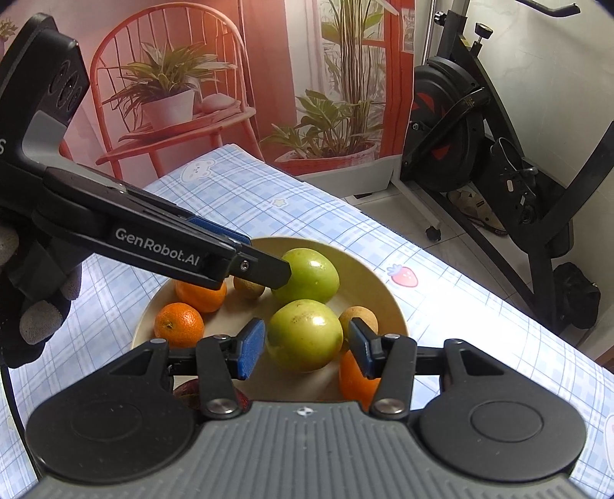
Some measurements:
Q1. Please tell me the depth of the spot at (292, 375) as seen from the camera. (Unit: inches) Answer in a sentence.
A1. The spot at (292, 375) appears at a camera distance of 7.0 in.

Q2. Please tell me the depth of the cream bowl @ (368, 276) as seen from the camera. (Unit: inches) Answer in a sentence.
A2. The cream bowl @ (368, 276) appears at a camera distance of 7.9 in.

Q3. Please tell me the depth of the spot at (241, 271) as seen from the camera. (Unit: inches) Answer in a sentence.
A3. The spot at (241, 271) appears at a camera distance of 5.4 in.

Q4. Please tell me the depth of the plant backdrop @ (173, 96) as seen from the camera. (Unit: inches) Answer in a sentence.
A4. The plant backdrop @ (173, 96) appears at a camera distance of 23.0 in.

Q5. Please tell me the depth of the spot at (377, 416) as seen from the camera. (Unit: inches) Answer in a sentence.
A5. The spot at (377, 416) appears at a camera distance of 2.1 in.

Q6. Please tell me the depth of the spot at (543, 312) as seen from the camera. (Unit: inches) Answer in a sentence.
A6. The spot at (543, 312) appears at a camera distance of 24.0 in.

